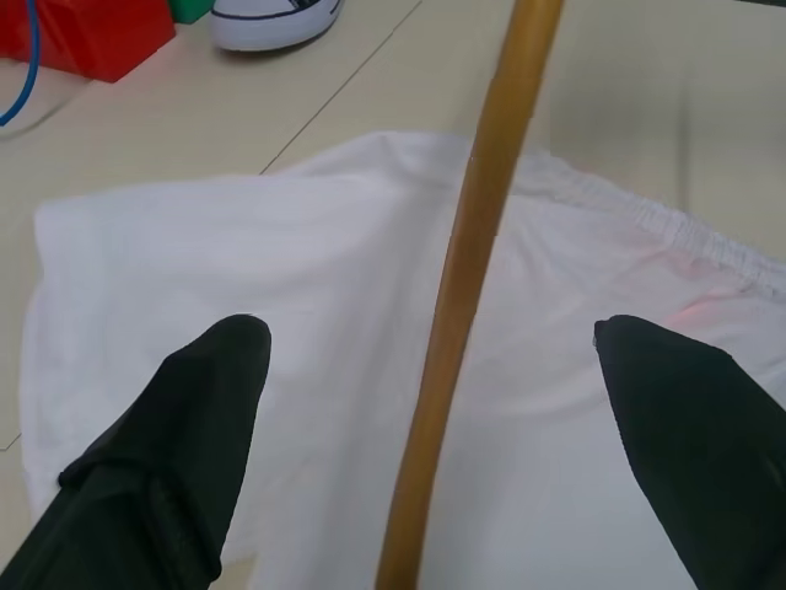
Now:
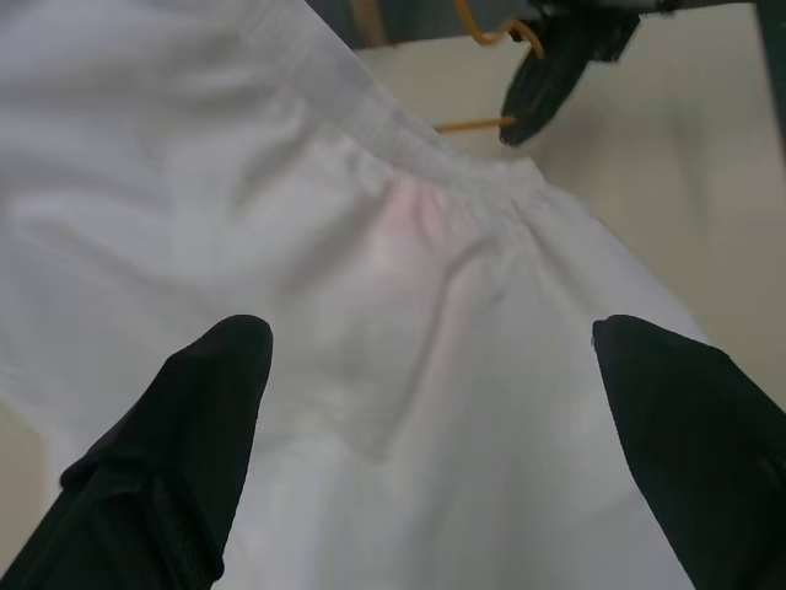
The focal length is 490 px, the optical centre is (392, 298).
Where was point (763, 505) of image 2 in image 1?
on the gripper
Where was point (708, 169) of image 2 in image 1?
[762, 162]
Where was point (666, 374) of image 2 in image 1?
on the gripper
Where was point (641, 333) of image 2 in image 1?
on the gripper
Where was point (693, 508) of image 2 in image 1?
on the gripper
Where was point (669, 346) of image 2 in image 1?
on the gripper
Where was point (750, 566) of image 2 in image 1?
on the gripper
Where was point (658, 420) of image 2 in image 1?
on the gripper
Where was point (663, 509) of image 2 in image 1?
on the gripper
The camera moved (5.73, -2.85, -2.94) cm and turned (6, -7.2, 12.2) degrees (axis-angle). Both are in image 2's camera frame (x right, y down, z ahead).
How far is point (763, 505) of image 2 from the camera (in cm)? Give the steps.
Match in image 1: it moves with the camera, so can't triangulate
Estimated depth ~ 5.9 cm
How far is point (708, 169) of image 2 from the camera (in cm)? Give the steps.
Match in image 1: (762, 162)
Lens distortion: small
With the camera's turn undone = (762, 162) rotated by (-6, 7.2, -12.2) degrees = (818, 118)
Disparity in x = 818 - 708 = 110 px
Pixels from centre = 818 - 392 = 426 px
Depth = (focal length * move right - pixels from centre * move ahead) / disparity = (490 * 5.73 - 426 * (-2.94)) / 110 = (2807.7 - (-1252.44)) / 110 = 4060.14 / 110 = 36.9 cm
